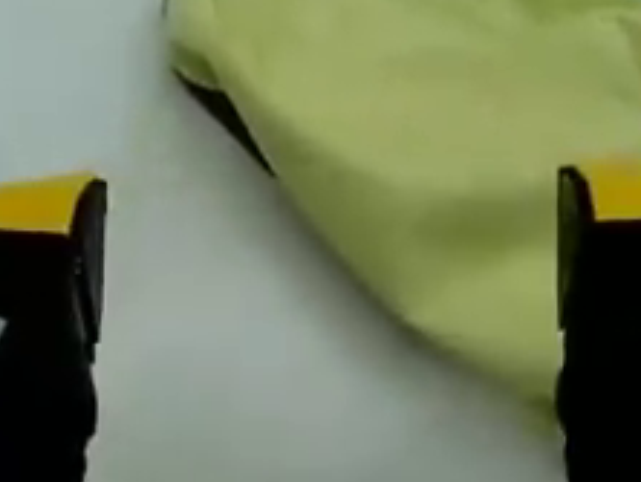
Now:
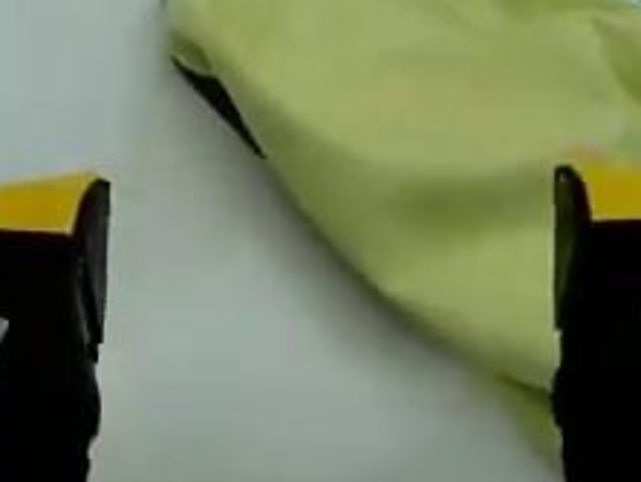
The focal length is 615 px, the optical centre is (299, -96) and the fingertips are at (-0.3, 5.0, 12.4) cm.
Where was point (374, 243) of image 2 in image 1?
[384, 252]
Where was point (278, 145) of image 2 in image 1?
[288, 162]
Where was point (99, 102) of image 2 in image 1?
[97, 107]
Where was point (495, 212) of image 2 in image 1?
[511, 217]
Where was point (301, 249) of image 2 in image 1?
[309, 262]
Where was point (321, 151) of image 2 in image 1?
[333, 165]
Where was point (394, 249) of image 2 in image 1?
[404, 257]
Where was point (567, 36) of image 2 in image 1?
[591, 35]
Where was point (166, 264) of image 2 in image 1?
[168, 272]
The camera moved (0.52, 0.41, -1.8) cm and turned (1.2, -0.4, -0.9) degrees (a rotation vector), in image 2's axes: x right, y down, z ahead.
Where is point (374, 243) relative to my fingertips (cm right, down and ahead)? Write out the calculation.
In image 1: (384, 252)
Lens distortion: too large to triangulate
Depth ≈ 17.0 cm
Right of the camera ≈ 2.4 cm
Down from the camera ≈ 10.6 cm
Offset = (right, down, depth) - fingertips = (2.4, 10.6, 17.0) - (-0.3, 5.0, 12.4) = (2.7, 5.6, 4.6) cm
Would the fingertips close on that exact spot? no
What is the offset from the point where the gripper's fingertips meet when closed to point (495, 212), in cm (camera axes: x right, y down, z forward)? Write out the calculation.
In image 1: (511, 217)
Lens distortion: too large to triangulate
Depth ≈ 18.8 cm
Right of the camera ≈ 6.9 cm
Down from the camera ≈ 10.8 cm
Offset = (right, down, depth) - fingertips = (6.9, 10.8, 18.8) - (-0.3, 5.0, 12.4) = (7.2, 5.8, 6.4) cm
Would the fingertips close on that exact spot? no
